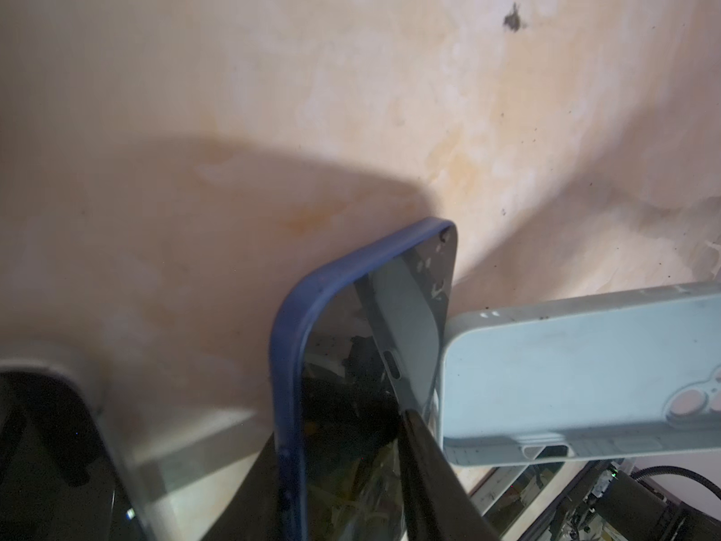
the point at (242, 282) vs the point at (604, 318) farther = point at (604, 318)
3D dist the point at (648, 436) to the point at (202, 309) (mm) = 201
the point at (202, 309) observed depth (mm) = 70
distant one of the point at (648, 436), the point at (538, 73) = point at (648, 436)
lens-to-point at (415, 359) distance (mm) = 103
the point at (490, 176) depth (from camera) (mm) = 110
est. distance the point at (604, 318) to the point at (415, 359) (mm) = 79
